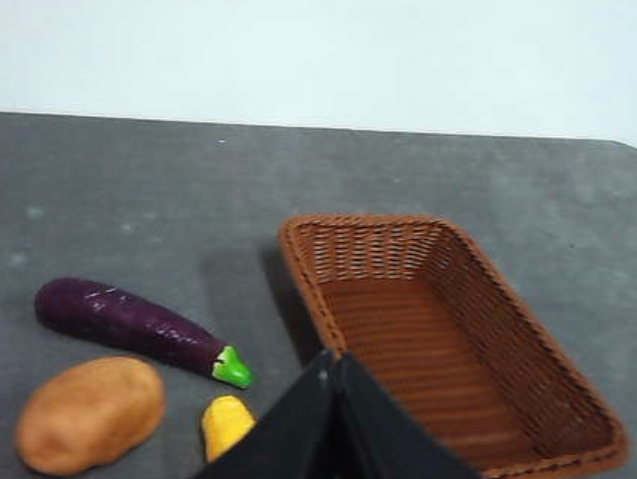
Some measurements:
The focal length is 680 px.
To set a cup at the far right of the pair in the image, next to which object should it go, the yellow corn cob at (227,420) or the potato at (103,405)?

the yellow corn cob

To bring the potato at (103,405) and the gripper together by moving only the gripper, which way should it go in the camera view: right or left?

left

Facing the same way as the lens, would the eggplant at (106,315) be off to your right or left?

left

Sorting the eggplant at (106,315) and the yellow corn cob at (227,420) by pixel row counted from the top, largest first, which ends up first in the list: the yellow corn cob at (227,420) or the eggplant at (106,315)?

the yellow corn cob

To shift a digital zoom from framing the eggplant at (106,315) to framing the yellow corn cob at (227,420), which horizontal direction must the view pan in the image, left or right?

right

